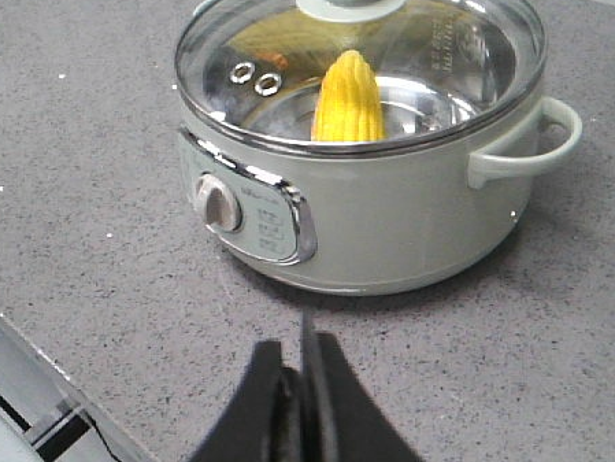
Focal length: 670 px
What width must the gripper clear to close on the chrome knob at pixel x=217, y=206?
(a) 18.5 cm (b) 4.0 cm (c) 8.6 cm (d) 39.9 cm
b

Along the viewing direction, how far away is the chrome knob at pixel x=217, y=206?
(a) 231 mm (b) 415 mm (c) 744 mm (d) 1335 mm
b

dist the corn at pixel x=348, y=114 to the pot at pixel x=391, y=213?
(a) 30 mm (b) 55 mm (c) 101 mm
c

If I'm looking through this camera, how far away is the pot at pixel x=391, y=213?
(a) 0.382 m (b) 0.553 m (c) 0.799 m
a

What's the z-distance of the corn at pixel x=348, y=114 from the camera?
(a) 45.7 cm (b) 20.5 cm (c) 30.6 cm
a

